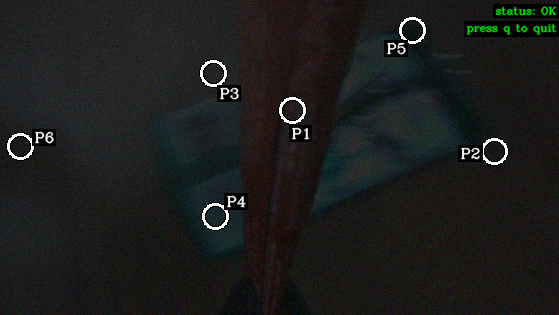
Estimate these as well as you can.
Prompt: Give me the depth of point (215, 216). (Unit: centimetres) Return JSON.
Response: {"estimate_cm": 30.9}

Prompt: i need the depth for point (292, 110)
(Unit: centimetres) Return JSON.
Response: {"estimate_cm": 6.9}

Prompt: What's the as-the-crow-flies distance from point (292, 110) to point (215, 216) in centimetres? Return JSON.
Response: {"estimate_cm": 25.4}

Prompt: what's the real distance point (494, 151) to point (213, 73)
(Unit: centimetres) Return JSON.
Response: {"estimate_cm": 27.9}

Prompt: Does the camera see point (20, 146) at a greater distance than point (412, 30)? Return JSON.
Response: {"estimate": false}

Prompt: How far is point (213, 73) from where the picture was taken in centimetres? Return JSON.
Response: {"estimate_cm": 35.6}

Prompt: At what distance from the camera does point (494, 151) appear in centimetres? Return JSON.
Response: {"estimate_cm": 34.7}

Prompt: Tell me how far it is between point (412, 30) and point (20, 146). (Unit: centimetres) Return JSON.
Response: {"estimate_cm": 40.1}

